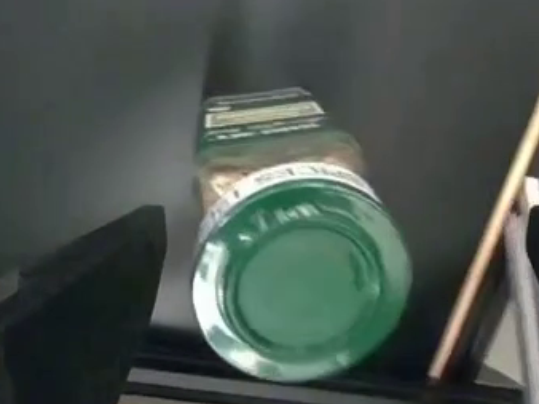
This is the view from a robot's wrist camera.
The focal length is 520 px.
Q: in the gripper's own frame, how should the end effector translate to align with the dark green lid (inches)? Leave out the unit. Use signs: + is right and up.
-0.4, -0.6
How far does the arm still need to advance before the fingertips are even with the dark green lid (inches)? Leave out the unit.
0.2
